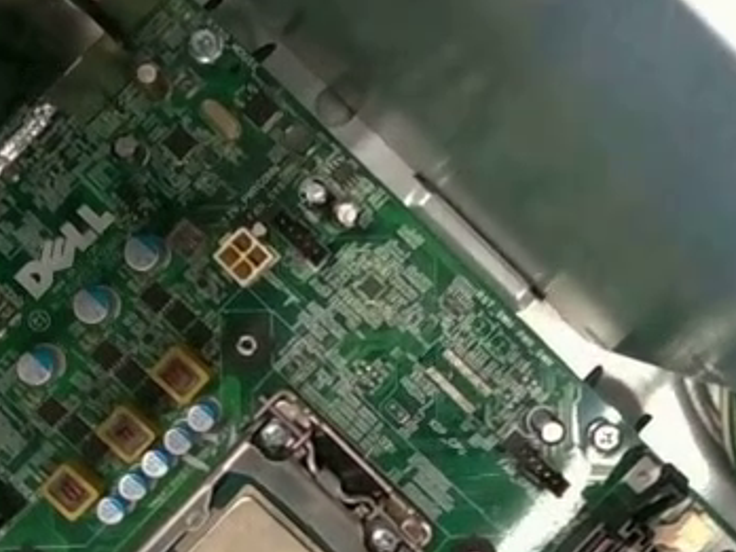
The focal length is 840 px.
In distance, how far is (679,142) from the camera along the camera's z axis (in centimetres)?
7.7

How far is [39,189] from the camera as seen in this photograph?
197 millimetres

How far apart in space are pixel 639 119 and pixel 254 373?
0.135 metres

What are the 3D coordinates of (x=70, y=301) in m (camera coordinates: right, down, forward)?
(-0.070, 0.006, 0.197)

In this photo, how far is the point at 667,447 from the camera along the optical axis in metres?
0.211

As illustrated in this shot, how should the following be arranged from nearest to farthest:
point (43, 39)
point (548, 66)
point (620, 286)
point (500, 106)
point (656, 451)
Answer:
point (548, 66) → point (500, 106) → point (620, 286) → point (43, 39) → point (656, 451)

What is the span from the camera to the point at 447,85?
4.91 inches

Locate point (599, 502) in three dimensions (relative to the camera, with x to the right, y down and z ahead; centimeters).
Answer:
(5.6, 5.5, 20.2)

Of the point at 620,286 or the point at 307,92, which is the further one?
the point at 307,92

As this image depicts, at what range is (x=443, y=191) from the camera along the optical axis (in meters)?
0.203

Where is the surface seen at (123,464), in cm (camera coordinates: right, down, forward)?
(-5.7, 4.4, 19.4)

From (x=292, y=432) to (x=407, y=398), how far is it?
0.028 m

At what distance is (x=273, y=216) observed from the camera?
0.192 meters

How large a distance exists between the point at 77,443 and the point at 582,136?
0.483 ft

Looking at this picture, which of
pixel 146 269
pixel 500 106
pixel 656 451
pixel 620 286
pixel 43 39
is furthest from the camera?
pixel 656 451

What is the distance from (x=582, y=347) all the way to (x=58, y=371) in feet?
0.420

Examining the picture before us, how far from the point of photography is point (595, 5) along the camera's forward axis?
2.72 inches

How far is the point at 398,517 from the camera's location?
0.650 ft

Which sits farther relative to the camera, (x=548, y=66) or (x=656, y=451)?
(x=656, y=451)

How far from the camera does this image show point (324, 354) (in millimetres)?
199

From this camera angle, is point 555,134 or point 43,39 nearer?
point 555,134

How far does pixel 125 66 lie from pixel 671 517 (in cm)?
16.2

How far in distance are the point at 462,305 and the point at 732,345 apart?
0.292ft
